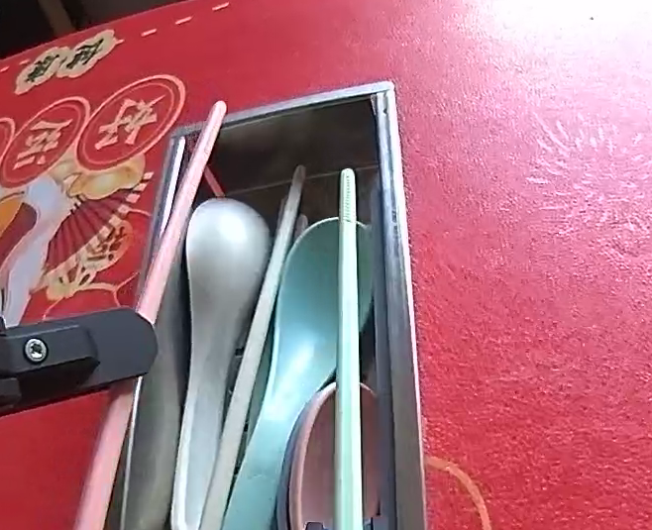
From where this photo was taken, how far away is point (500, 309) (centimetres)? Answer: approx. 21.6cm
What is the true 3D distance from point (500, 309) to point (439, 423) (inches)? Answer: approx. 1.9in
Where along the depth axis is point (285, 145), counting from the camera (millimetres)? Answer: approx. 261mm
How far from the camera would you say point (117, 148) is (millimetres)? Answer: approx. 339mm
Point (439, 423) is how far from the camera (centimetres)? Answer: approx. 19.7cm
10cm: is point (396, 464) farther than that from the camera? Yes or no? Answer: yes
